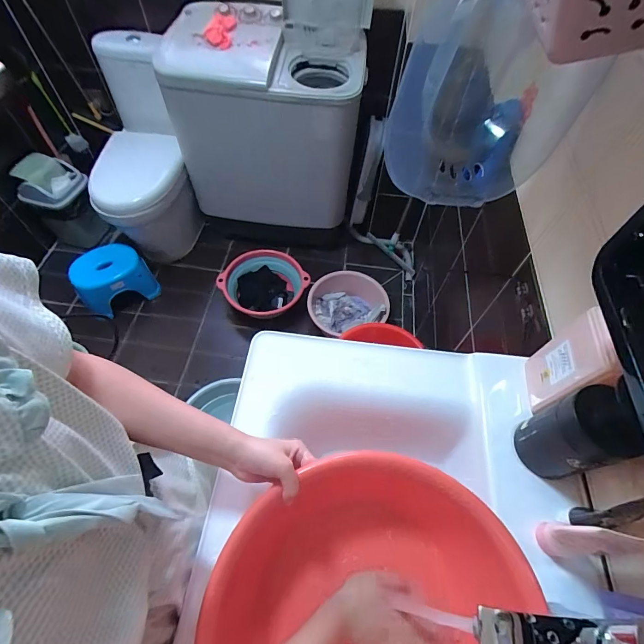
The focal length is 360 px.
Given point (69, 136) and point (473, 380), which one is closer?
point (473, 380)

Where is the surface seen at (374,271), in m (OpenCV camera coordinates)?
(0.281, -0.271, 1.903)

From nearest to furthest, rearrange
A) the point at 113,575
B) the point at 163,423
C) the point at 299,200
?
the point at 113,575
the point at 163,423
the point at 299,200

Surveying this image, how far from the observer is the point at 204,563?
1.528 ft

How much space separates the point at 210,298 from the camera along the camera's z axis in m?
1.76

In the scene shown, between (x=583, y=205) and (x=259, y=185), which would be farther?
(x=259, y=185)

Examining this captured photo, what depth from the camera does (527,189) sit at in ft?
2.25

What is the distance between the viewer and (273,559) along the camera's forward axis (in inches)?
17.04

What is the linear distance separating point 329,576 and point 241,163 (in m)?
1.59

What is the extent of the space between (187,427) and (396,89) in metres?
1.44

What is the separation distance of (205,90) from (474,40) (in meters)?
0.92

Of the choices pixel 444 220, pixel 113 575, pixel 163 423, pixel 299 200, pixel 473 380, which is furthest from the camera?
pixel 299 200

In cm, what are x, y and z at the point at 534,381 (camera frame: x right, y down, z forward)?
(33.5, 9.3, 56.0)

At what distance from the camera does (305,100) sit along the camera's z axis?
1.25 metres

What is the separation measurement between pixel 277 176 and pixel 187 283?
68.6cm

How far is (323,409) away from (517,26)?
2.971ft

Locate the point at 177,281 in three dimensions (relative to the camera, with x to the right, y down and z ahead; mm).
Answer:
(-732, -207, 1798)

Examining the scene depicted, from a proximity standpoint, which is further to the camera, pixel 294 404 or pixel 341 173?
pixel 341 173

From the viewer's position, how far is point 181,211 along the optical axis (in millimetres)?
1599

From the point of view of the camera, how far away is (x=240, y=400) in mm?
580

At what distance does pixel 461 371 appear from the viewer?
57.6 cm

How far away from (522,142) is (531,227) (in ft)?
0.68

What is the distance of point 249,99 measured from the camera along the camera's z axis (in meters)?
1.28
